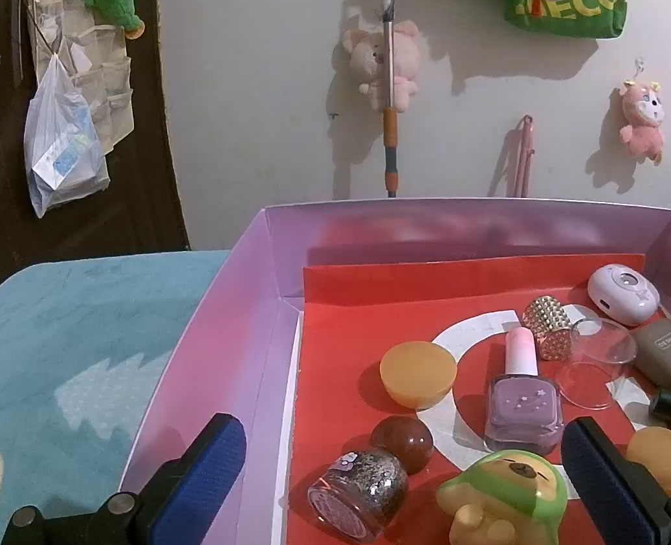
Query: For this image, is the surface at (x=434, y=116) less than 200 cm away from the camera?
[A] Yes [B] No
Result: A
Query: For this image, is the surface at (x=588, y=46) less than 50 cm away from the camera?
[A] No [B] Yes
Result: A
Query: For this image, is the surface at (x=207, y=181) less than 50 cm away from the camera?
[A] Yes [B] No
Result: B
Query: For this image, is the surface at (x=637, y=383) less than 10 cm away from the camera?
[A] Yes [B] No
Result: B
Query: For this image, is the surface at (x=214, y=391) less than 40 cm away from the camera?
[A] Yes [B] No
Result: A
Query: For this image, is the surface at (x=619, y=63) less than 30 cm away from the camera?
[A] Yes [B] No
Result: B
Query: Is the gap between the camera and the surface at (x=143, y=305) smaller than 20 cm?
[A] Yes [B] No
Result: B
